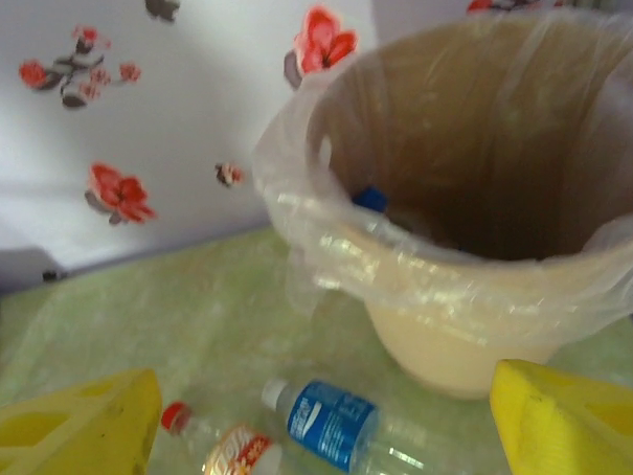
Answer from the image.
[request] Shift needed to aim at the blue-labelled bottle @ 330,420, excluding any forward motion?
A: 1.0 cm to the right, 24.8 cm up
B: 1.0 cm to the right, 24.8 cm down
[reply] B
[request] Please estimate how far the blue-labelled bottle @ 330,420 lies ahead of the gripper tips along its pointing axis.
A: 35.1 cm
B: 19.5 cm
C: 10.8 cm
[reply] B
